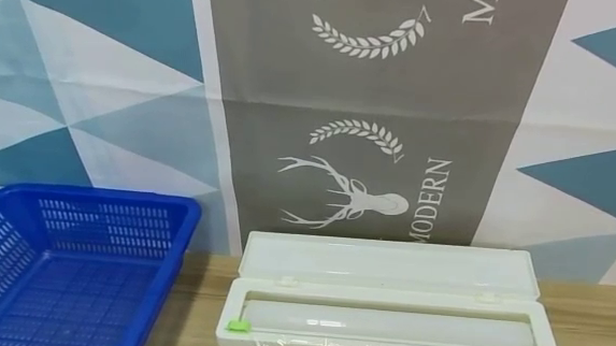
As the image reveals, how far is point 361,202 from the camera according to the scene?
58.9cm

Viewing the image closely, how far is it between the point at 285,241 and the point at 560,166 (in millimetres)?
313

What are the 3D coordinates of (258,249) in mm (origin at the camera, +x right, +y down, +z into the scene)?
(-58, 99, 580)

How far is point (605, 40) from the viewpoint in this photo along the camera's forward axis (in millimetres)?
444

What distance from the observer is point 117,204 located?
64.9 cm

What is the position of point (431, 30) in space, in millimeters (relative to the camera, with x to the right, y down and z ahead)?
(107, -135, 459)

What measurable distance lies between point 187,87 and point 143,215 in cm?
21.6

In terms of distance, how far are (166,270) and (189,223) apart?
77 millimetres

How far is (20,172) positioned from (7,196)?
1.44 inches

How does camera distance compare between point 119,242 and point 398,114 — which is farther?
point 119,242

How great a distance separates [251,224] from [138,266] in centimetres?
16.3

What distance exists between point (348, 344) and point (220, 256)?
0.281 metres

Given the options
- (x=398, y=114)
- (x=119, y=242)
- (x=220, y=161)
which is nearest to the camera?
(x=398, y=114)

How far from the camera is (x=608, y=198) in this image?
21.42 inches

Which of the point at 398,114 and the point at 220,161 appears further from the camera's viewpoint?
the point at 220,161

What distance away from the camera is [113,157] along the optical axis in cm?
61.0

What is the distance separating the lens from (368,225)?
0.614 meters

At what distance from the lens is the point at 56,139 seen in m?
0.615

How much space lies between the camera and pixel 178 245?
0.549 meters

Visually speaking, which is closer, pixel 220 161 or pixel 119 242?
pixel 220 161

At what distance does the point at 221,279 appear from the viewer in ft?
2.136

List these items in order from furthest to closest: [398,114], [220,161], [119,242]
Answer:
[119,242], [220,161], [398,114]

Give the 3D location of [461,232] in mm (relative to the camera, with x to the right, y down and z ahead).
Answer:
(188, 81, 605)
